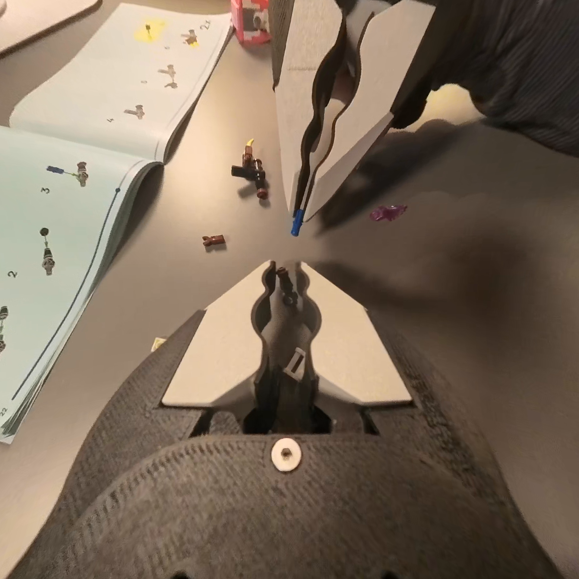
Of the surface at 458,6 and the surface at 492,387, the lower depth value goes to the surface at 458,6.
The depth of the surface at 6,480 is 0.12 meters.
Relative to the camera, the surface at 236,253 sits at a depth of 0.17 meters.
